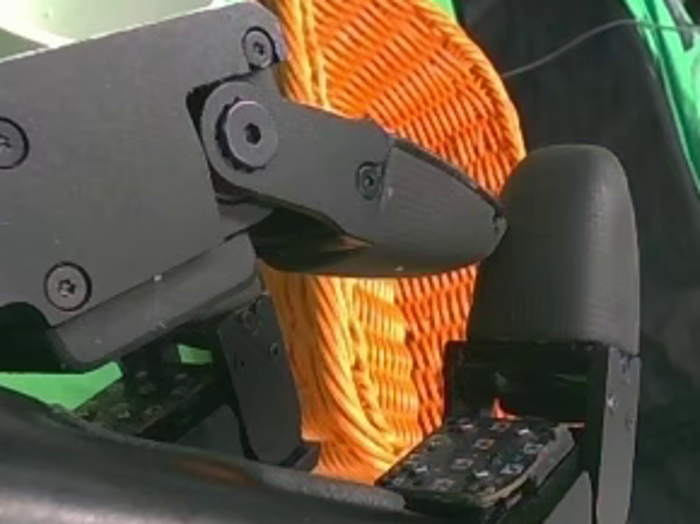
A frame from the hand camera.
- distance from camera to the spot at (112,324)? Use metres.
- 0.091 m from the camera.
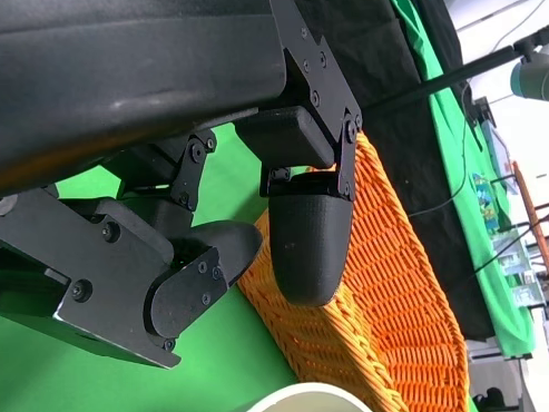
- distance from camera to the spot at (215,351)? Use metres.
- 0.279 m from the camera.
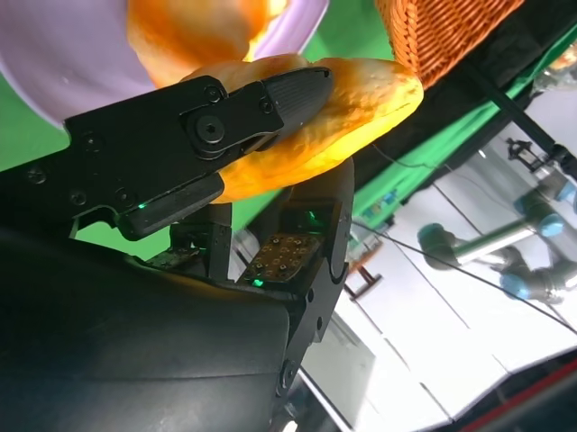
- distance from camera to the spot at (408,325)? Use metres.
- 1.862 m from the camera.
